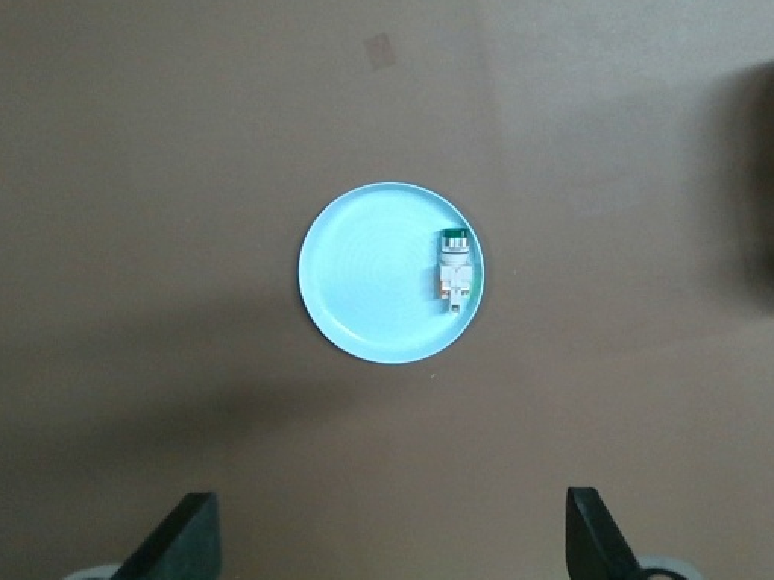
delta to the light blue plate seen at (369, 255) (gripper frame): 55 millimetres left; 50 millimetres up; 440 millimetres forward
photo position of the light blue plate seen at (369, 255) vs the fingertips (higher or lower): higher
